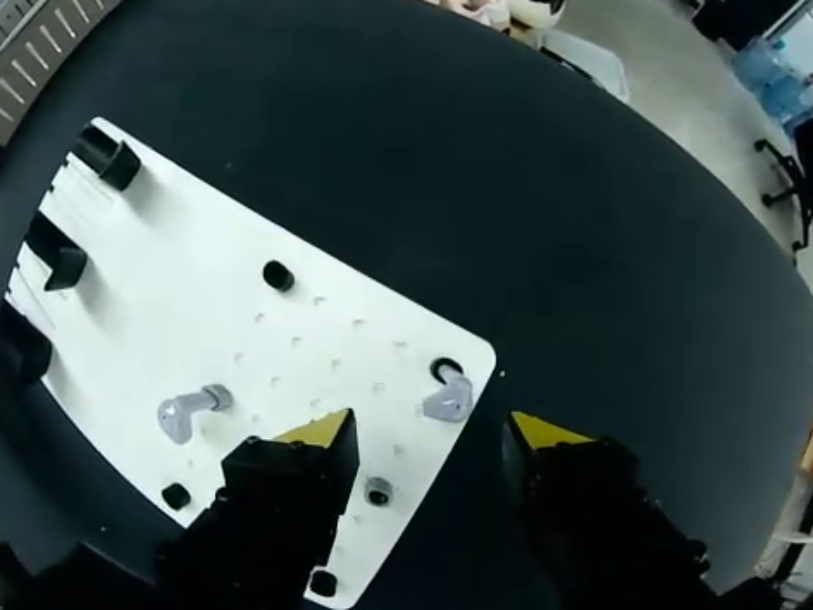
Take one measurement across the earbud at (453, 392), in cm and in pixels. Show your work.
True span ≈ 1.8 cm
Opposite edges: (440, 421), (462, 374)
Span in pixels = √((462 - 440)² + (421 - 374)²) = 52 px
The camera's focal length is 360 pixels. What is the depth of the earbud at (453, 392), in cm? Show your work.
Depth = focal length · true span / span in pixels = 360 · 1.8 / 52 = 12.5 cm
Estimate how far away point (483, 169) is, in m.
0.181
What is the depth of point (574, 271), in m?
0.177
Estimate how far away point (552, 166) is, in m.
0.188
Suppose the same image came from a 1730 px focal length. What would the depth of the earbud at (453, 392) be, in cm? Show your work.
Depth = focal length · true span / span in pixels = 1730 · 1.8 / 52 = 59.9 cm
